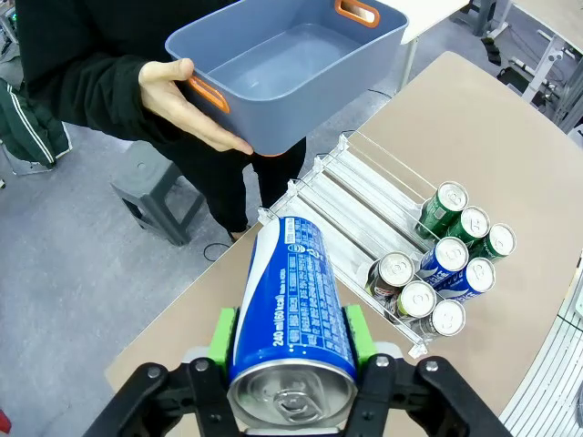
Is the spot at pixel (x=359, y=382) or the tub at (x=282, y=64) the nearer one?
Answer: The spot at pixel (x=359, y=382).
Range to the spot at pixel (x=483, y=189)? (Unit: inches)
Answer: 24.3in.
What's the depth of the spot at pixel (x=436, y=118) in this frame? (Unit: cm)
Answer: 69.4cm.
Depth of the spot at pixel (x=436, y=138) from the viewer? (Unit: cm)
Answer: 67.1cm.
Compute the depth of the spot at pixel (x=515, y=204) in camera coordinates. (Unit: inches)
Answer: 23.7in.
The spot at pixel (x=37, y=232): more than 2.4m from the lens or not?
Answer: Nope.
